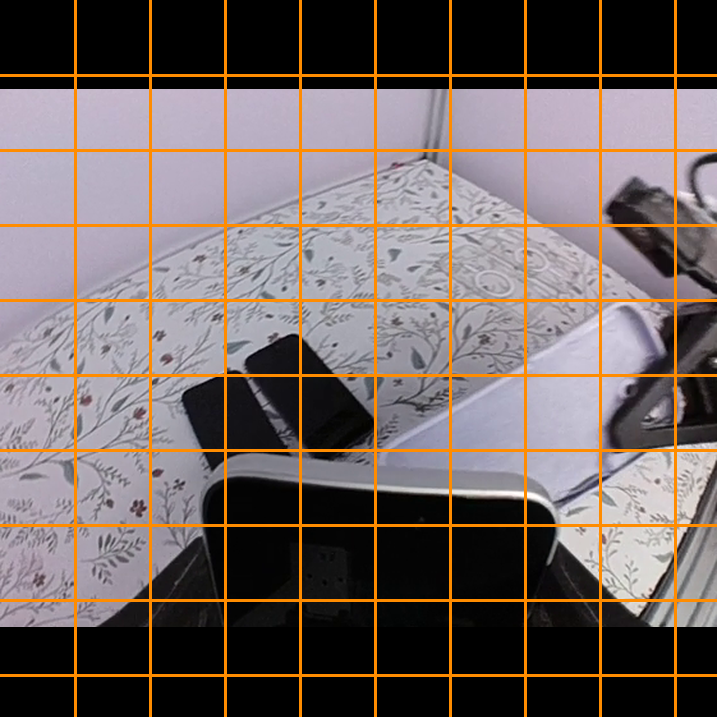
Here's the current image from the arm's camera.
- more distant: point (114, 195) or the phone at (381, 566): point (114, 195)
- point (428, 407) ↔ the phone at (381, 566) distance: 36.5cm
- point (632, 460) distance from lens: 18.2cm
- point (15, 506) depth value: 33.1cm
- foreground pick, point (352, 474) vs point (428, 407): point (352, 474)
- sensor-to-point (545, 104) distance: 59.3cm
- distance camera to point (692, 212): 16.4cm
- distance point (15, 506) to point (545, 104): 90.8cm
